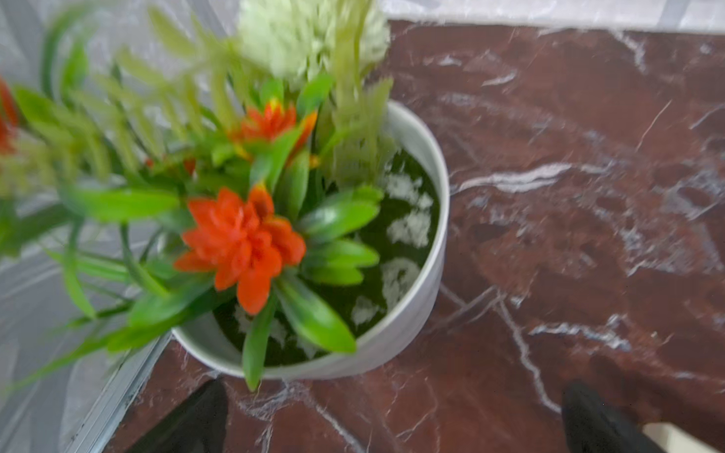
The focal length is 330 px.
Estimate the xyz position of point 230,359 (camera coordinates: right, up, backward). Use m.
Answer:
(-0.049, -0.047, -0.135)

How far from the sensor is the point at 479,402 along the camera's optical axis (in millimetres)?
195

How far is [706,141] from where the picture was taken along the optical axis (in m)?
0.221

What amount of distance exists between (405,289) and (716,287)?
0.658ft

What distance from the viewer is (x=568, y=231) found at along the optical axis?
22.3 centimetres

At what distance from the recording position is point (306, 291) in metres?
0.098

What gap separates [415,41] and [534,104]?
0.157 metres

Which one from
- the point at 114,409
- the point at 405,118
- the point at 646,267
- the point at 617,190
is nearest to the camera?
the point at 405,118

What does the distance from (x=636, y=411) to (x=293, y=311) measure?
7.78 inches

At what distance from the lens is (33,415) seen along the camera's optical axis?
0.277m

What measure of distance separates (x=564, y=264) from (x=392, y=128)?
151 mm

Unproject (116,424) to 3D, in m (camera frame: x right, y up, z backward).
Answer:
(-0.169, -0.128, -0.257)

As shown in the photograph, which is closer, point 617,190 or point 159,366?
point 617,190

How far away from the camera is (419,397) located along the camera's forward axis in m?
0.206

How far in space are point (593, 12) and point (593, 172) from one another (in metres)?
0.196

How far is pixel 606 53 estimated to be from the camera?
0.931 ft

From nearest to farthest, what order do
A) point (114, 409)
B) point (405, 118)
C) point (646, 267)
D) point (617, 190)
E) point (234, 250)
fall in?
point (234, 250) → point (405, 118) → point (646, 267) → point (617, 190) → point (114, 409)

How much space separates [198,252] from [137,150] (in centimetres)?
3.0

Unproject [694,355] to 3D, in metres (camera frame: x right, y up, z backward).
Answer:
(0.189, -0.069, -0.173)

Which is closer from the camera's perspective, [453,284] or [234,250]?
[234,250]

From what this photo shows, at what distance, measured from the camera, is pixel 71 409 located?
0.274m

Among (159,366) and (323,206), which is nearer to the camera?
(323,206)

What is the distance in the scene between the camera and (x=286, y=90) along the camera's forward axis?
12.1 centimetres
